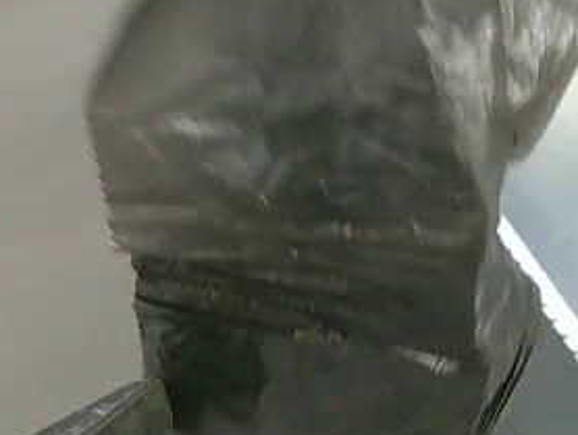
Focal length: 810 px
### does pixel (38, 236) exceed 240 millimetres in distance from the camera
yes

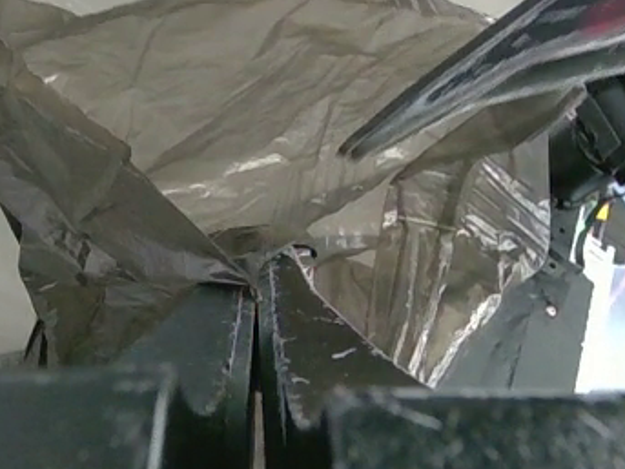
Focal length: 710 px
### does pixel (212, 322) exceed 200 millimetres in distance from the camera
no

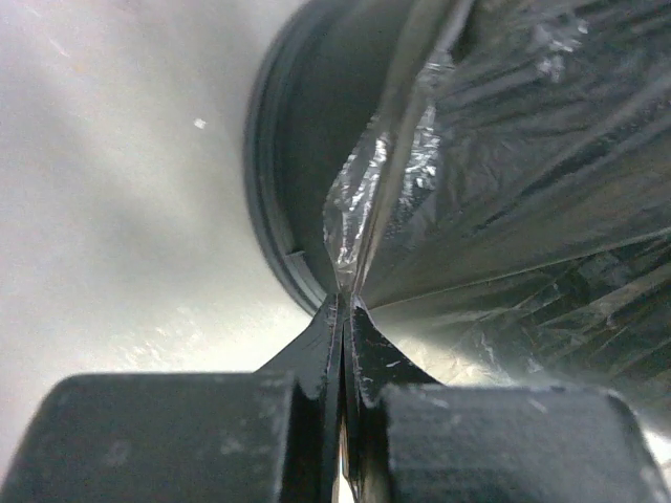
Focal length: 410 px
### does pixel (77, 235) exceed 260 millimetres in distance from the camera
no

